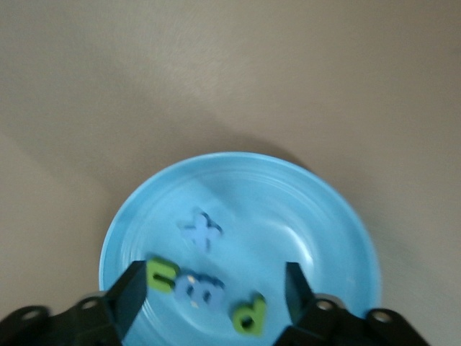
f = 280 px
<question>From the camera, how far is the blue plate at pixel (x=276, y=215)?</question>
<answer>approximately 20.9cm</answer>
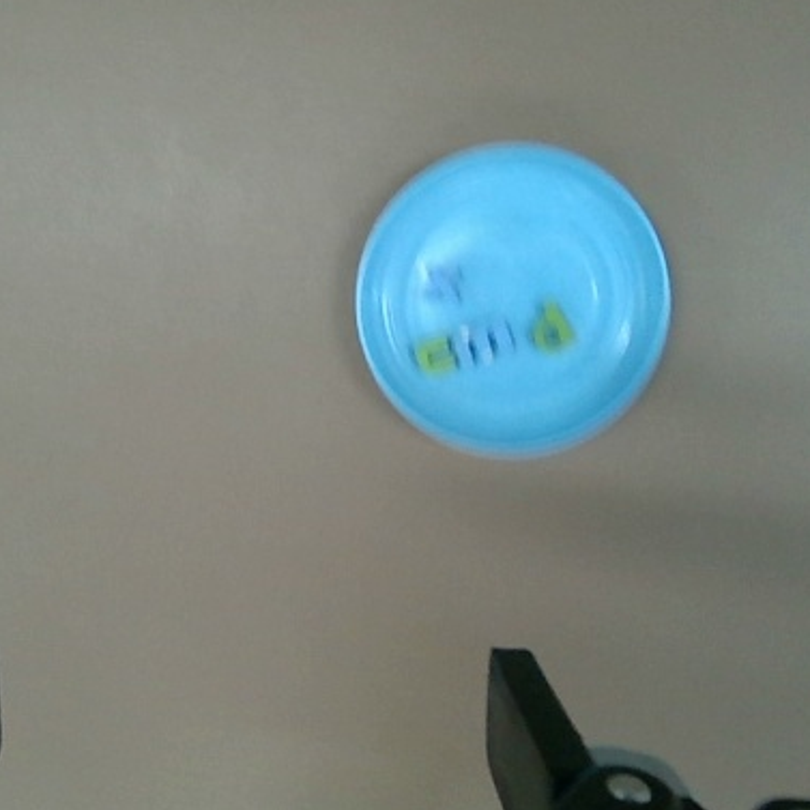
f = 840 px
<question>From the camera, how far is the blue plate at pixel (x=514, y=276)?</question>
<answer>approximately 56.0cm</answer>
